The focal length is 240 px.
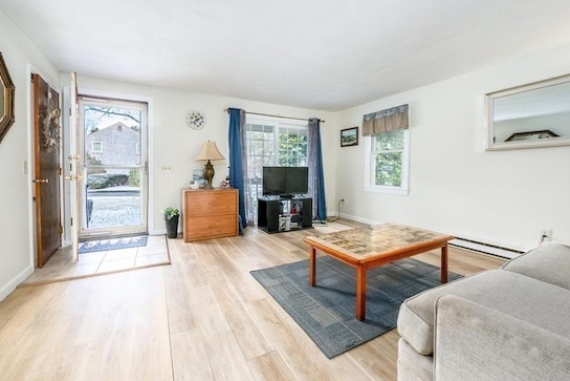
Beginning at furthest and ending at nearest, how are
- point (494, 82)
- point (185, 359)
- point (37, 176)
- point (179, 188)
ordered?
point (179, 188) > point (494, 82) > point (37, 176) > point (185, 359)

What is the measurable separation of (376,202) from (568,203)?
231 cm

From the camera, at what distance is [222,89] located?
3.73 m

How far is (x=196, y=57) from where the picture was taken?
2.62 metres

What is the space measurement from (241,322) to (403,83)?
12.2 feet

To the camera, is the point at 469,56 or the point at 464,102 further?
the point at 464,102

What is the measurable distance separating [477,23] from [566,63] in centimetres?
121

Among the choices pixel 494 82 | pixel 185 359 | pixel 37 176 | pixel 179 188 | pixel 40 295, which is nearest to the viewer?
pixel 185 359

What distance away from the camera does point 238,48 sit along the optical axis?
2.45 m

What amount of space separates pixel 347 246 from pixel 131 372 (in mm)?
1597

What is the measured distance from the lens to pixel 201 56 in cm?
260

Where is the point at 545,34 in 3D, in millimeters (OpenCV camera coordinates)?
(2415, -1463, 2269)

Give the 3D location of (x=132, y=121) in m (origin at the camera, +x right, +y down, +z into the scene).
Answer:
(-2.40, -1.09, 3.63)

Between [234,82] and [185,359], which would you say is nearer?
[185,359]

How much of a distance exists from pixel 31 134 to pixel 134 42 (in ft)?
4.48

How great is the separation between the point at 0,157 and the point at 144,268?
4.97 ft

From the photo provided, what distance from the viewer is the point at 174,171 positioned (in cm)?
385

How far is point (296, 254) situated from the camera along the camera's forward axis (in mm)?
3043

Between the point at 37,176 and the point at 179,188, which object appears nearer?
the point at 37,176

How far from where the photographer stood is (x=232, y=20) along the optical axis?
197 cm

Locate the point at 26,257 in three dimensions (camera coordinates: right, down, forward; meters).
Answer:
(-2.48, 0.63, 2.25)

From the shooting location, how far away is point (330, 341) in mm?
1557

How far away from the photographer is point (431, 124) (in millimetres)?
3618
